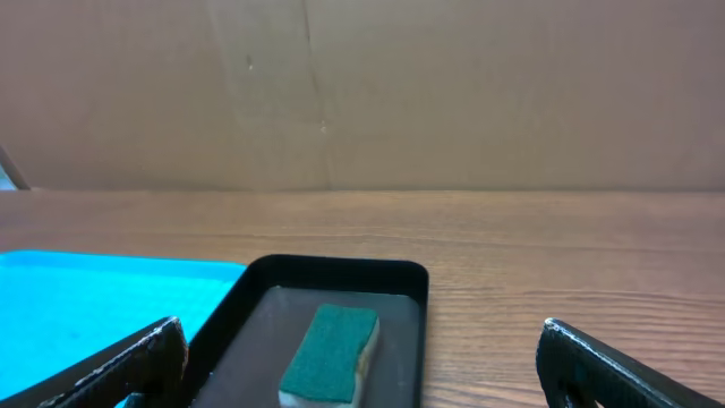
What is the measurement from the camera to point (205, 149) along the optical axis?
67.7 centimetres

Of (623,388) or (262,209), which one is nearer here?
(623,388)

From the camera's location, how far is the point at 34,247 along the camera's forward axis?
0.550 meters

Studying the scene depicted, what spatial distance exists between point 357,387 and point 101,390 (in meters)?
0.226

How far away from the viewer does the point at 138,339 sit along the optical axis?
78 mm

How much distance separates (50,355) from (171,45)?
47.1cm

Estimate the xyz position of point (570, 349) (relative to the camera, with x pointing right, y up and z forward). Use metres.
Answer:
(0.046, -0.032, 0.080)

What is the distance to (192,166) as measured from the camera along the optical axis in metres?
0.701

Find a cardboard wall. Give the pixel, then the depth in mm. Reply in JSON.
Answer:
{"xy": [363, 91], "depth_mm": 576}

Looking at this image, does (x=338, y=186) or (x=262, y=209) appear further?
(x=338, y=186)

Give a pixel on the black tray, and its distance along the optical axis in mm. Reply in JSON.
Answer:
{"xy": [341, 272], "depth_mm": 391}

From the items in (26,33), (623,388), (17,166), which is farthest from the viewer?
(17,166)

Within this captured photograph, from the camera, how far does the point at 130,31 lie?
1.953 feet

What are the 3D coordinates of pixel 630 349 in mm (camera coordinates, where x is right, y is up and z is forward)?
(227, -123, 304)

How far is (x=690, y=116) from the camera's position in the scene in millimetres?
514

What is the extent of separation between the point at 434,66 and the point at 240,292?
40.9cm

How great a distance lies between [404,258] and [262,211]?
10.65 inches

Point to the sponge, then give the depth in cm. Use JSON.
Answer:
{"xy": [331, 354], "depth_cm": 28.4}

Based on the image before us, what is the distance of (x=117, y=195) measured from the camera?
72.2 cm

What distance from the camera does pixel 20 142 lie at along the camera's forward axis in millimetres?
759
